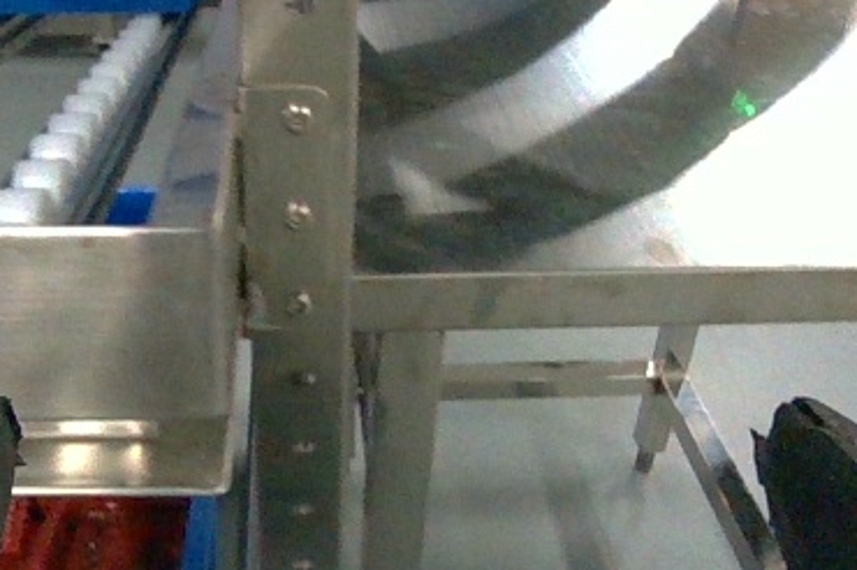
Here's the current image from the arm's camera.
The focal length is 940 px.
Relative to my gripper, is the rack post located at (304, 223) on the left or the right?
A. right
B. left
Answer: B
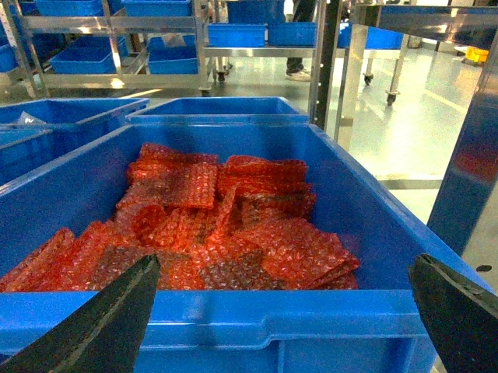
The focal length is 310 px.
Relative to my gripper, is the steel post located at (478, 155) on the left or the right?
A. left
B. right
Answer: B
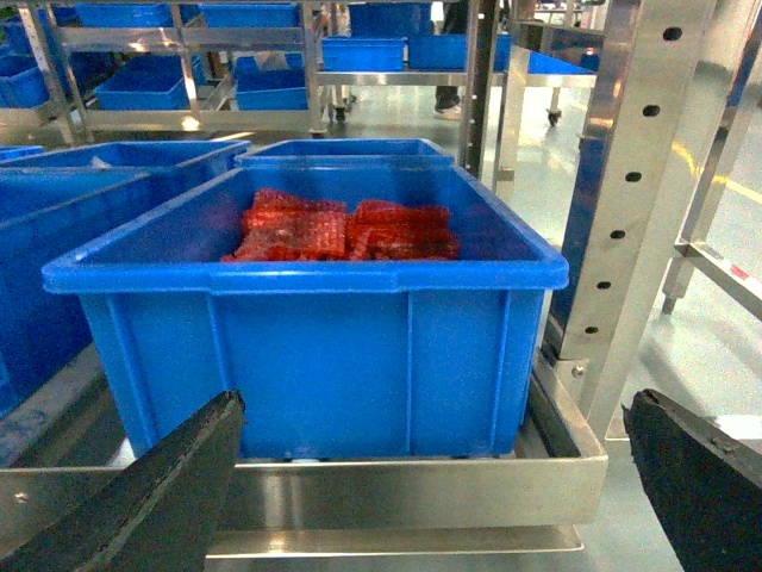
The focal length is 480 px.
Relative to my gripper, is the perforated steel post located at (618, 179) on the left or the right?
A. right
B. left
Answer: A
